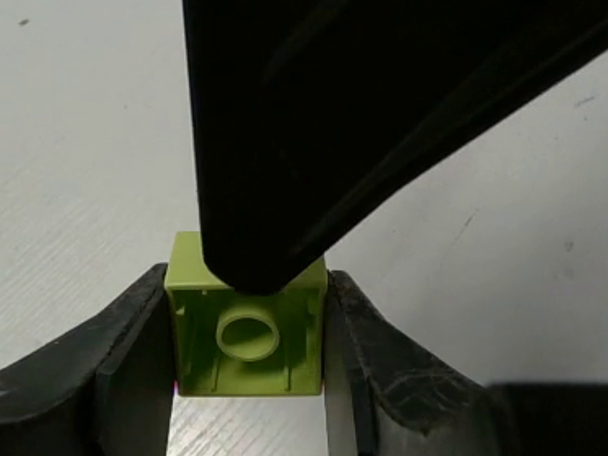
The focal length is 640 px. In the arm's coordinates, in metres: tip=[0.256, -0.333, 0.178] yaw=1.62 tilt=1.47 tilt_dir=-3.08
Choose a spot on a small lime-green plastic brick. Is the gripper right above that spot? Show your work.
Small lime-green plastic brick: at (242, 344)
Going straight down, the gripper lands at: (251, 283)
Gap right in the picture ≈ -0.001 m
Gap up in the picture ≈ -0.019 m
Picture right, in the arm's axes = (cos(yaw), sin(yaw)) = (cos(1.62), sin(1.62)) = (-0.049, 0.999)
Picture up, in the arm's axes = (-sin(yaw), cos(yaw)) = (-0.999, -0.049)
Move = gap right × picture right + gap up × picture up = -0.001 × (-0.049, 0.999) + (-0.019) × (-0.999, -0.049) = (0.019, 0.000) m
Target = tip + move = (0.256, -0.333) + (0.019, 0.000) = (0.275, -0.333) m
Length of the move = √(0.019² + 0.000²) = 0.019 m
Lined up (within 0.02 m)? 0.019 < 0.02, so yes
